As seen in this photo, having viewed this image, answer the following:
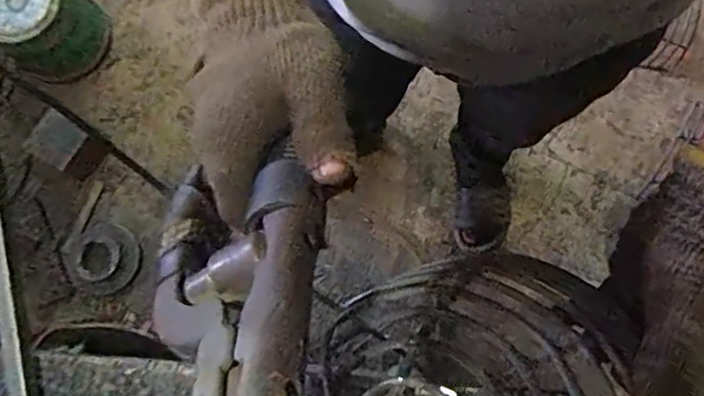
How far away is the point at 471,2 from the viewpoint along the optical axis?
0.989ft

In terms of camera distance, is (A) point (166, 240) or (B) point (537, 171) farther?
(B) point (537, 171)

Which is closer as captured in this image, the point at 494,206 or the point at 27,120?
the point at 494,206

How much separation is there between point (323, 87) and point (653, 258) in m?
0.199

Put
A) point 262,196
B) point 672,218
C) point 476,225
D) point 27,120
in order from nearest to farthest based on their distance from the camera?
point 262,196
point 672,218
point 476,225
point 27,120

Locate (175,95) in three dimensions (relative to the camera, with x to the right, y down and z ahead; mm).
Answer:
(-374, -224, 1324)

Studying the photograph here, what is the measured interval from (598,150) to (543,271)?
3.077ft

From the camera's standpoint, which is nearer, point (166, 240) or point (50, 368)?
point (166, 240)

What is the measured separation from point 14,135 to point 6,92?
0.303 feet

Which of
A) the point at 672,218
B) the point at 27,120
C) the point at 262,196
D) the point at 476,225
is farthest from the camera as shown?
the point at 27,120

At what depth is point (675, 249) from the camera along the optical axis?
312 mm

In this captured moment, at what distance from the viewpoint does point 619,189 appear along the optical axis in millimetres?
1219

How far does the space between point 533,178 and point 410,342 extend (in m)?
0.999

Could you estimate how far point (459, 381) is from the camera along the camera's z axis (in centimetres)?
31.0

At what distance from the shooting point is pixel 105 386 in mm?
328

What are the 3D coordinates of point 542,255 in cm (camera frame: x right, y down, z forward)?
(37.9, 11.2, 118.6)

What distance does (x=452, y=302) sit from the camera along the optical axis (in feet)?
1.064

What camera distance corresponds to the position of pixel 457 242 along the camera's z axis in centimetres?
119.0

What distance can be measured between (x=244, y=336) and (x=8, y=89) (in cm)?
131.1

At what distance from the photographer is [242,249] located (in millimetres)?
277

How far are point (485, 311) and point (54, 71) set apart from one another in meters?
1.147

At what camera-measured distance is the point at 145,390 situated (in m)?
0.326

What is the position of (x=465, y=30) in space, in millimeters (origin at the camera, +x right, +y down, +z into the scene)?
(63, -92, 324)
